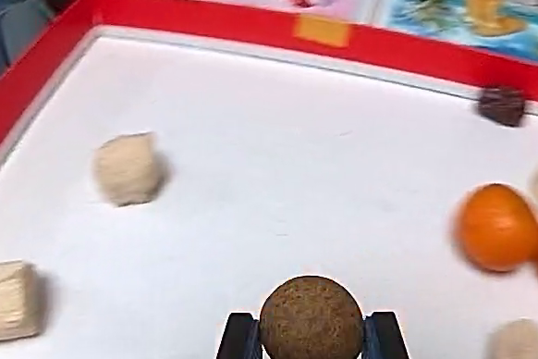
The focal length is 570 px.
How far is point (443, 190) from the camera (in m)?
0.238
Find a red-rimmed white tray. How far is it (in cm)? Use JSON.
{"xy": [326, 147], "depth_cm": 25.0}
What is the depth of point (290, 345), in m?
0.117
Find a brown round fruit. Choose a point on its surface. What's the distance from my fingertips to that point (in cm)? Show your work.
Where the fingertips would meet: at (310, 333), depth ≈ 13.1 cm
Brown round fruit: at (311, 322), depth ≈ 11.7 cm
Ahead = object depth - fingertip depth = 11.7 - 13.1 = -1.4 cm
Right of the fingertips ≈ 0.0 cm
Down from the fingertips ≈ -0.6 cm
Straight-line distance = √(ahead² + right² + down²) = √((-1.4)² + 0.0² + (-0.6)²) = 1.5 cm
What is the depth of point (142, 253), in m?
0.205
